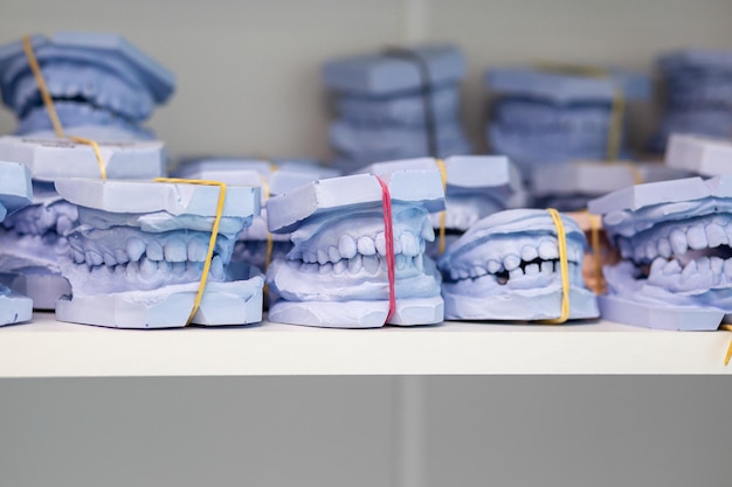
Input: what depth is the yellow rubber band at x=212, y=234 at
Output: about 21.1 inches
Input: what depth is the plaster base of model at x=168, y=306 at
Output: about 20.9 inches
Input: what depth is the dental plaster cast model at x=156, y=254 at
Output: about 21.0 inches
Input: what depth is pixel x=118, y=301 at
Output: about 20.8 inches
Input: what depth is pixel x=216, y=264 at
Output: about 21.4 inches
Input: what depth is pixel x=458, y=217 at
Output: about 23.8 inches
